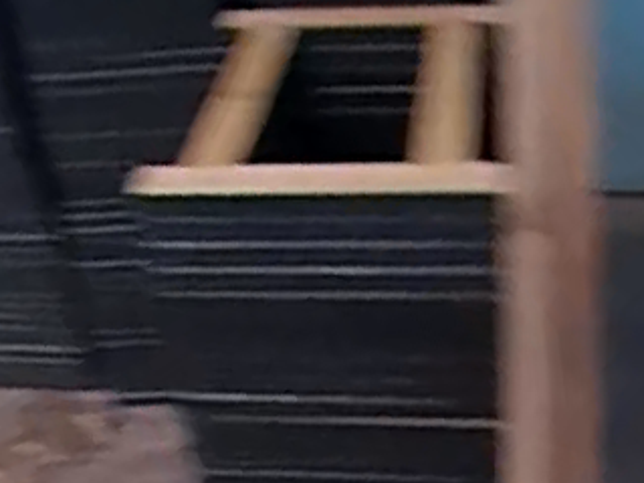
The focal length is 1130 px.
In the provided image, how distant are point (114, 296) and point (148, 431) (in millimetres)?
155

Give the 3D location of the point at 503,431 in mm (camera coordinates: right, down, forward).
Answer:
(99, 104, 614)

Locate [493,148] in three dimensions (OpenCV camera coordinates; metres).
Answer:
(0.083, -0.045, 0.549)

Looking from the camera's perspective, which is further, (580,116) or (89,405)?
(89,405)

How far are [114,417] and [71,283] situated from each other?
0.159 metres

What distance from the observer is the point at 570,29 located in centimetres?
48.7

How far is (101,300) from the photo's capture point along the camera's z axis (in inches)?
48.62

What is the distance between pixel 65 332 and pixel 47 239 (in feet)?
0.467

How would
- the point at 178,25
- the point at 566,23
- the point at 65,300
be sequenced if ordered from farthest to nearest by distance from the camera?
the point at 65,300 → the point at 178,25 → the point at 566,23

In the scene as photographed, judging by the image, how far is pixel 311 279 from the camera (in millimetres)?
587

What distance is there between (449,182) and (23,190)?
2.354 ft

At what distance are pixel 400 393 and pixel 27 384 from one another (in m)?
0.853

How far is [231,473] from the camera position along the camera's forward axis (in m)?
0.662

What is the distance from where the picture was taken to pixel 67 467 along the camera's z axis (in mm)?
1228

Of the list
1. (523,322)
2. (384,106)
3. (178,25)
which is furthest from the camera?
(178,25)

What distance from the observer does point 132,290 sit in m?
1.191

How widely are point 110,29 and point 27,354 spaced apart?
0.486 metres

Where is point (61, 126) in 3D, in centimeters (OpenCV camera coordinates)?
(-25.2, -11.1, 110.9)

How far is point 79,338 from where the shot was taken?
129.9cm

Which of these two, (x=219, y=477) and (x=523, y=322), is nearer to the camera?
(x=523, y=322)

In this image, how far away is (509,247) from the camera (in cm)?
52.8

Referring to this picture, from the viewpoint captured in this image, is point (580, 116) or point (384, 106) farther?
point (384, 106)

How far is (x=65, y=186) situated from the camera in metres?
1.114
